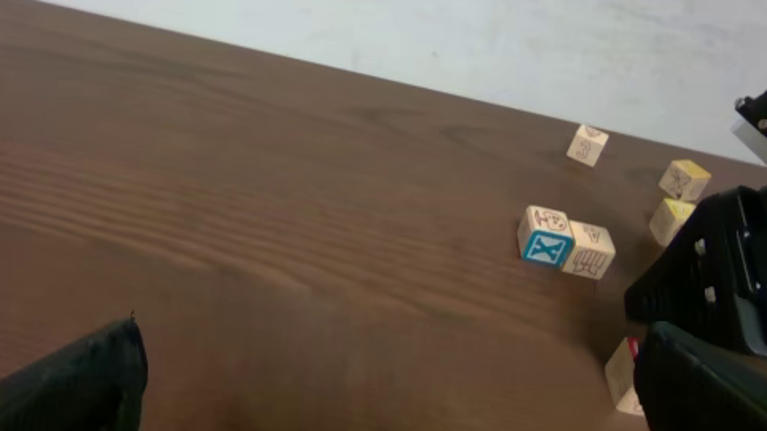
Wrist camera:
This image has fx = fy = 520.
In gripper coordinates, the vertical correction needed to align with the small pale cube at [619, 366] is 16.7 cm down.
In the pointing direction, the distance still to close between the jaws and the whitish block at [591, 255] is 23.5 cm.
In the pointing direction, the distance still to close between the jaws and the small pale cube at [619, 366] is 15.0 cm.
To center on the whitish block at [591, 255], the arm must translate right.
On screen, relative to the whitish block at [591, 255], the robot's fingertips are lower.
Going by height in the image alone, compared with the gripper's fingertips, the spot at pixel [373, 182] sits higher.
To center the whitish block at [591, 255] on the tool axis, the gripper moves 14.3 cm right and 14.9 cm down.
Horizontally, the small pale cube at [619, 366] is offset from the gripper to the right.
